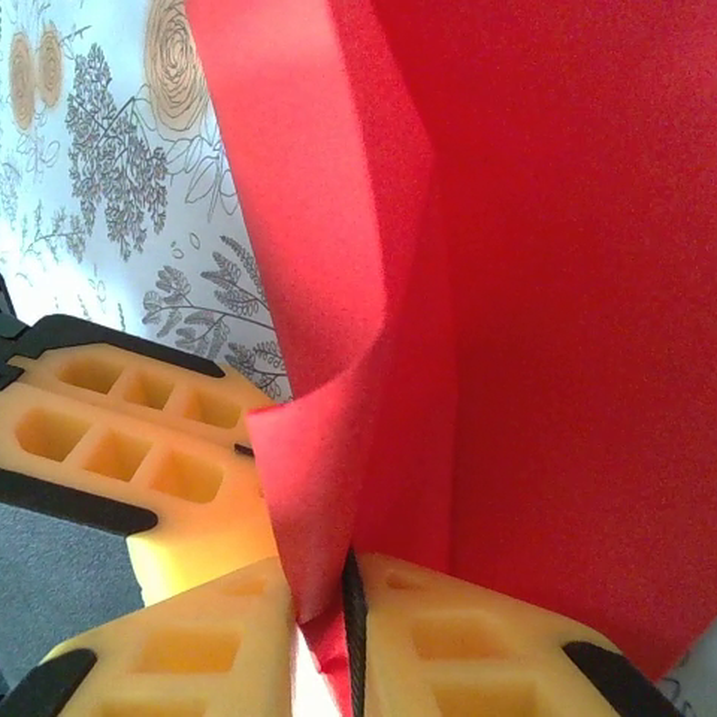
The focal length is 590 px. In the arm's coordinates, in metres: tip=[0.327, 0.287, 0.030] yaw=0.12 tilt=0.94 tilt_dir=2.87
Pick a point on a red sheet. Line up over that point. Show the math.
Red sheet: at (519, 205)
Where the gripper would land: (327, 580)
Gap right in the picture ≈ 0.024 m
Gap up in the picture ≈ 0.058 m
Picture right, in the arm's axes = (cos(yaw), sin(yaw)) = (cos(0.12), sin(0.12)) = (0.993, 0.120)
Picture up, in the arm's axes = (-sin(yaw), cos(yaw)) = (-0.120, 0.993)
Move = gap right · picture right + gap up · picture up = 0.024 · (0.993, 0.120) + 0.058 · (-0.120, 0.993) = (0.017, 0.060) m
Target = tip + move = (0.327, 0.287) + (0.017, 0.060) = (0.344, 0.347) m
Length of the move = √(0.017² + 0.060²) = 0.062 m
Lined up before the move (within 0.02 m)? 0.062 ≥ 0.02, so no
